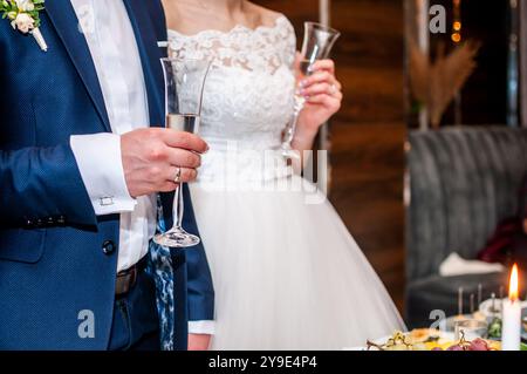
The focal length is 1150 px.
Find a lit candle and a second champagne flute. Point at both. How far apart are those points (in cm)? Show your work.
Lit candle: at (512, 315), depth ≈ 137.2 cm
Second champagne flute: at (182, 120), depth ≈ 144.4 cm
Difference in the image plane ≈ 46.5 cm
Depth difference = 144.4 − 137.2 = 7.2 cm
Distance = √(difference in the image plane² + depth difference²) = √(46.5² + 7.2²) = 47.1 cm
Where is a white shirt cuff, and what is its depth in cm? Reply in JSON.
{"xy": [102, 172], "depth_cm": 143.3}
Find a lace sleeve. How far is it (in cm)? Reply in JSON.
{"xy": [289, 43], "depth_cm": 186.7}
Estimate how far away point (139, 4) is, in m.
1.61
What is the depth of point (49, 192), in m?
1.42
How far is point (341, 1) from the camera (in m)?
1.96
